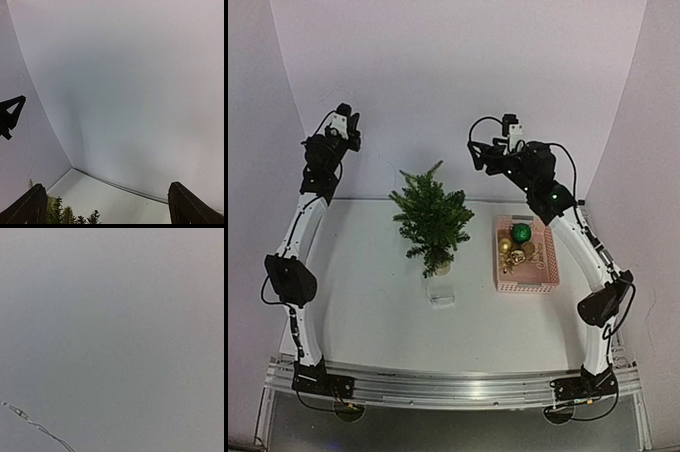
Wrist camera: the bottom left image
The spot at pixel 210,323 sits 0.31 m from the camera.
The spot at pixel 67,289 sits 0.27 m from the camera.
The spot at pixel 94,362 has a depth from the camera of 0.27 m.
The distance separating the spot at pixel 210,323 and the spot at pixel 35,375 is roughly 0.18 m.
